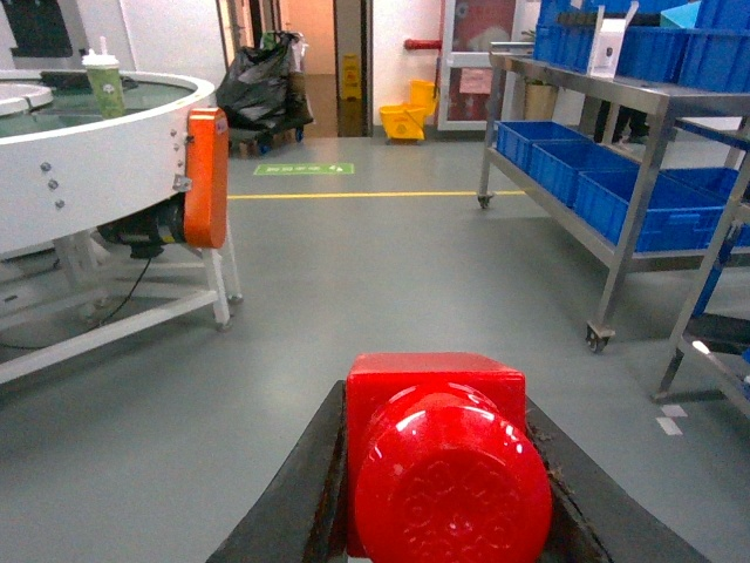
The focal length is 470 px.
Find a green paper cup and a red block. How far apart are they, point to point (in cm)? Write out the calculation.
Green paper cup: at (103, 85), depth ≈ 130.9 cm
Red block: at (438, 462), depth ≈ 6.3 cm
Gap across the image ≈ 98.6 cm
Depth gap = 130.9 − 6.3 = 124.6 cm
Straight-line distance = √(gap across the image² + depth gap²) = √(98.6² + 124.6²) = 158.9 cm
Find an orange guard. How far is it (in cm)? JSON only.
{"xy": [206, 178], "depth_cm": 146.1}
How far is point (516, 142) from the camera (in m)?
2.454
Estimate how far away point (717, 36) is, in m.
1.469
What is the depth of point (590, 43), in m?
1.905
